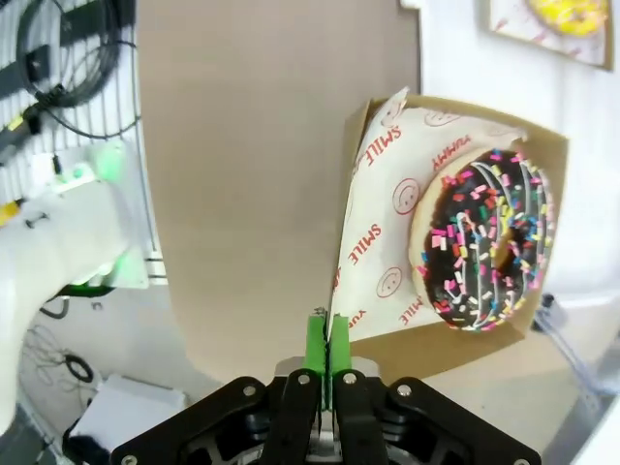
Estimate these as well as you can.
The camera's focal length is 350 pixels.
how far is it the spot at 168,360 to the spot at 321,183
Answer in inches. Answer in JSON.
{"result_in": 63.6}
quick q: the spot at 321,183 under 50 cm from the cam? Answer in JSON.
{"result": true}
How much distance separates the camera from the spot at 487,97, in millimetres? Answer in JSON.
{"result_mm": 259}
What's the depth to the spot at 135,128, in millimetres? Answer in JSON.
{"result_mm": 443}
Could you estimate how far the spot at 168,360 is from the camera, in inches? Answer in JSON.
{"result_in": 62.8}
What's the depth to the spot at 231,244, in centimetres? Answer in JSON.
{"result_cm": 33.6}
